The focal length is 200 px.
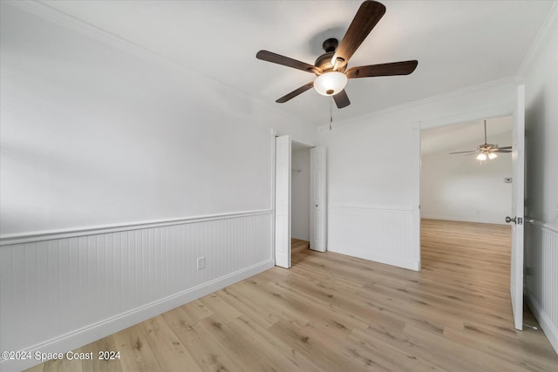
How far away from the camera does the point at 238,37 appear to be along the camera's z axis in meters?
1.75

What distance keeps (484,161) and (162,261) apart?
410 inches

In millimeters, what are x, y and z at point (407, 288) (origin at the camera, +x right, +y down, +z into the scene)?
(1601, 1281, 2465)

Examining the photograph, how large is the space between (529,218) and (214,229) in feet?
11.2

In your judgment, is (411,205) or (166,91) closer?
(166,91)

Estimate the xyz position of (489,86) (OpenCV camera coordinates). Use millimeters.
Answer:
(2645, -1248, 2486)

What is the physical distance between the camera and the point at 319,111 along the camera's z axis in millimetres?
3432

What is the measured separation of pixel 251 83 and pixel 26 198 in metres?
2.28

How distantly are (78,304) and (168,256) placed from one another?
690 mm

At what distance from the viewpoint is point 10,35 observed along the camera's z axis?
4.45 ft

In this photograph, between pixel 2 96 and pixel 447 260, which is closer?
pixel 2 96

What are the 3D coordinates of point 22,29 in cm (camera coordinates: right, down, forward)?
(-181, -111, 139)

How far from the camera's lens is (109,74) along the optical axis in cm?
174

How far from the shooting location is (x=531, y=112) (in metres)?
2.09

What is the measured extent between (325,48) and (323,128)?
239cm

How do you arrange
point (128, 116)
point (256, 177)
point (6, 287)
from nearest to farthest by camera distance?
1. point (6, 287)
2. point (128, 116)
3. point (256, 177)

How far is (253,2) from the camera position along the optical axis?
142cm

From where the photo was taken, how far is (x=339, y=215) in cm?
390

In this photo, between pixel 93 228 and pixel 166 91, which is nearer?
pixel 93 228

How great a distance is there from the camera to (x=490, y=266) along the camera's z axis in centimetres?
317

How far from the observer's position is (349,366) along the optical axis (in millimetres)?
1391

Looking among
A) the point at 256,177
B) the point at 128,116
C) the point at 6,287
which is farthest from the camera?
the point at 256,177

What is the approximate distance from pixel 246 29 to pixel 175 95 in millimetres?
1010
